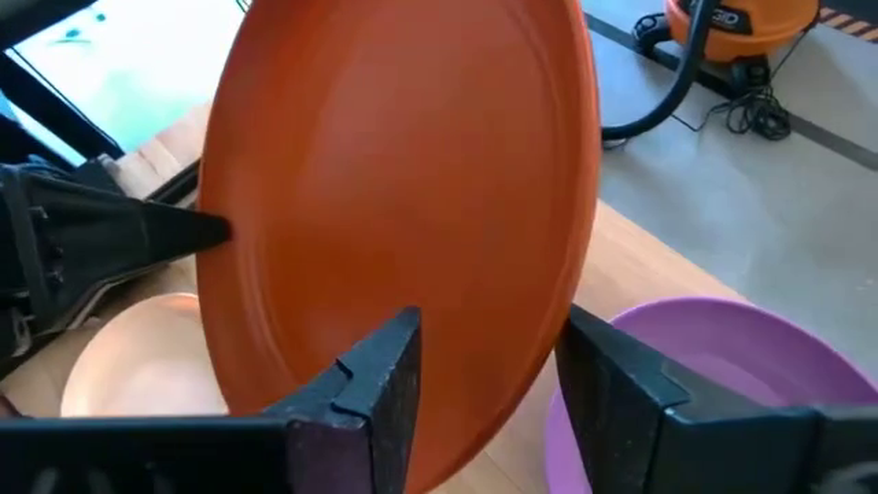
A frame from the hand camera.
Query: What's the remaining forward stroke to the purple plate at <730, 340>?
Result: 14.5 cm along the approach axis.
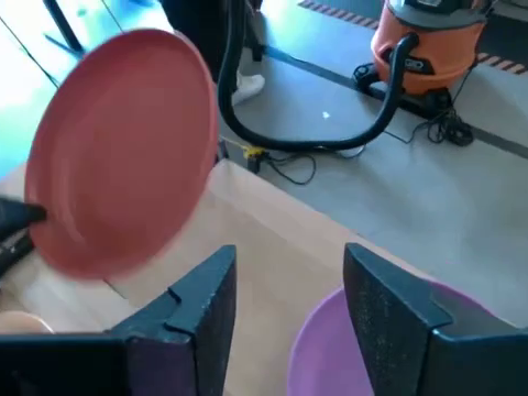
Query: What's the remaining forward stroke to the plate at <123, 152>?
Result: 18.5 cm along the approach axis.
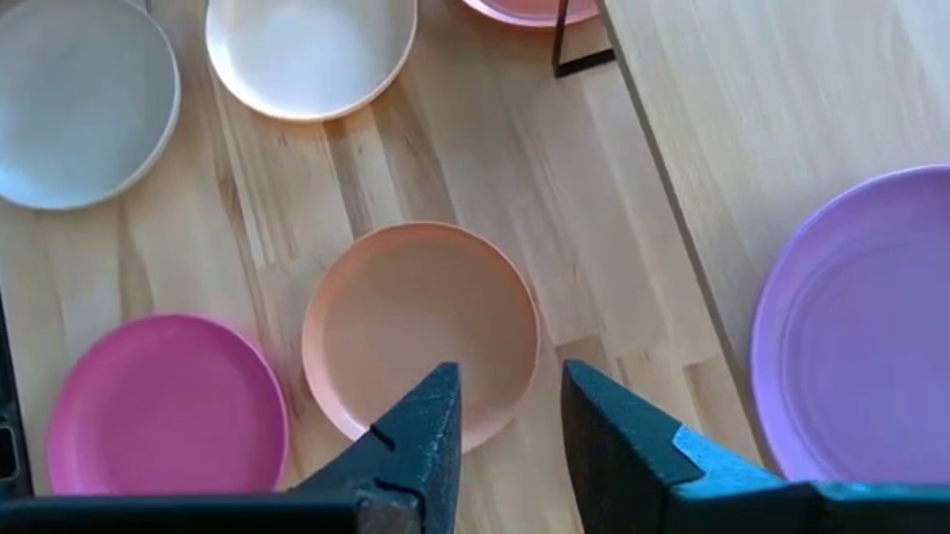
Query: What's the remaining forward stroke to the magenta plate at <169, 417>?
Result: 27.4 cm along the approach axis.
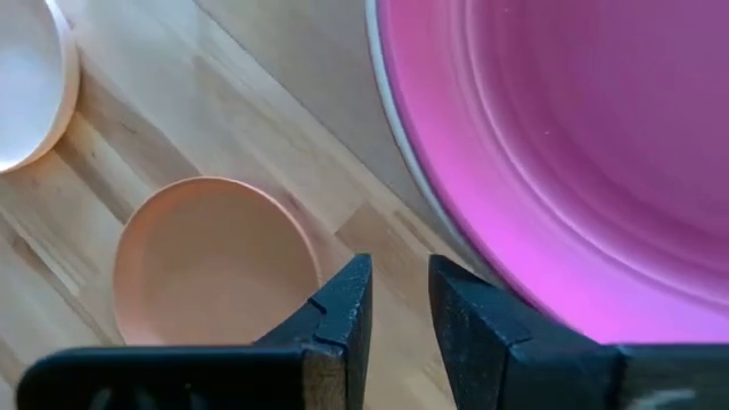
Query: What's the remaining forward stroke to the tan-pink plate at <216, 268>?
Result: 17.6 cm along the approach axis.
